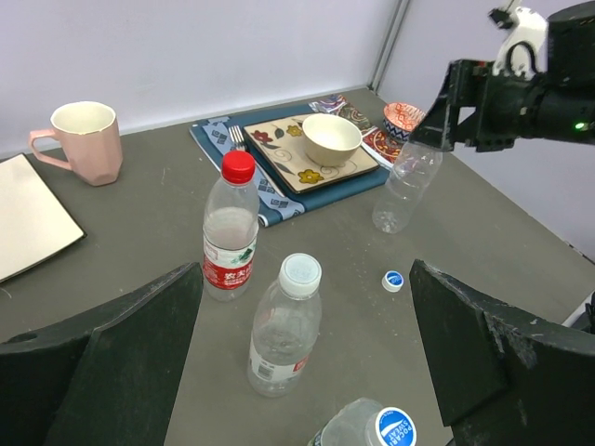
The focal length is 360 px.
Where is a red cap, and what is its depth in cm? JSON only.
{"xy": [238, 166], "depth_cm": 34.2}
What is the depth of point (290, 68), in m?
0.860
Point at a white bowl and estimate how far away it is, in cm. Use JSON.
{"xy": [333, 137], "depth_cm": 72.5}
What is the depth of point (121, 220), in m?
0.551
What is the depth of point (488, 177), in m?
0.860
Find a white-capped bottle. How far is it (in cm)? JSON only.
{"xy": [288, 316], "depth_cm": 30.3}
